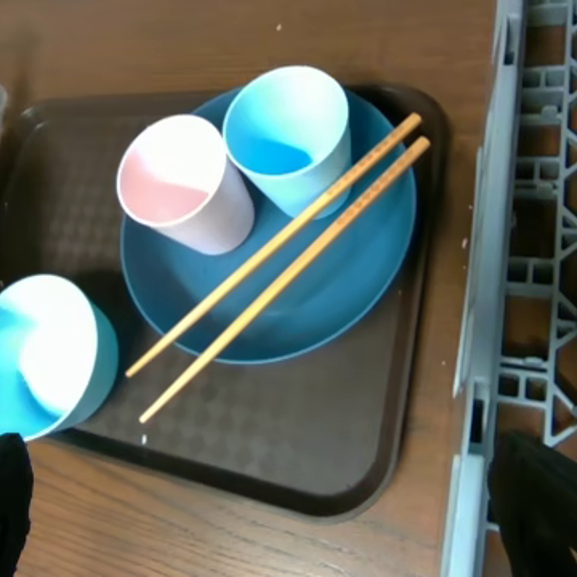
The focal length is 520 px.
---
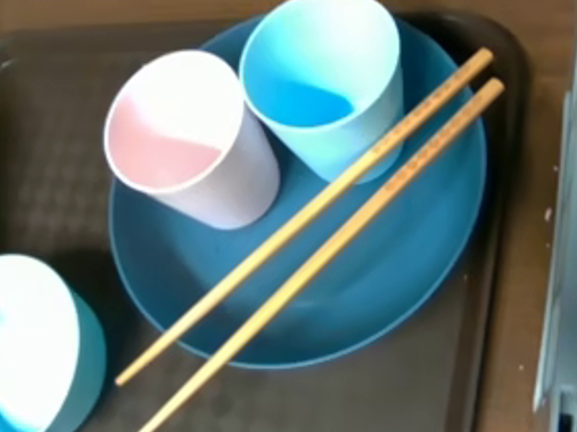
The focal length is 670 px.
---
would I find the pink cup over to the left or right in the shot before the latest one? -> left
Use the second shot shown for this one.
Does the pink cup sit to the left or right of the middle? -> left
